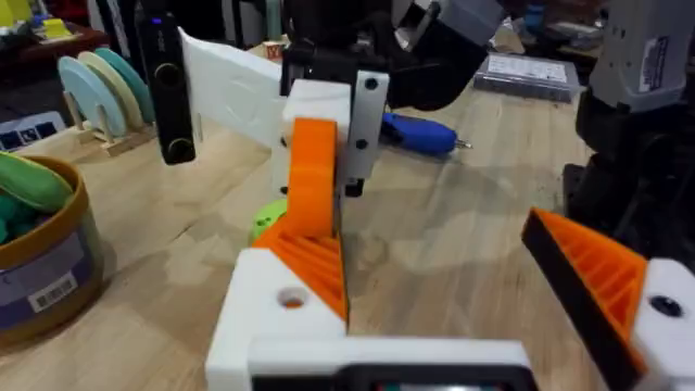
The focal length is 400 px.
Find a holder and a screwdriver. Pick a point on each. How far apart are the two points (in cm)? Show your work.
Holder: at (129, 141), depth ~ 54.8 cm
Screwdriver: at (421, 133), depth ~ 55.1 cm
Offset across the image ~ 40.6 cm
Depth offset = 55.1 - 54.8 = 0.3 cm
Total distance = sqrt(offset across the image**2 + depth offset**2) = sqrt(40.6**2 + 0.3**2) = 40.6 cm
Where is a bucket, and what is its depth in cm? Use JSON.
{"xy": [45, 261], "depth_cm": 28.1}
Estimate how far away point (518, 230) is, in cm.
44.5
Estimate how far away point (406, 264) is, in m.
0.395
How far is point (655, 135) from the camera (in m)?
0.360
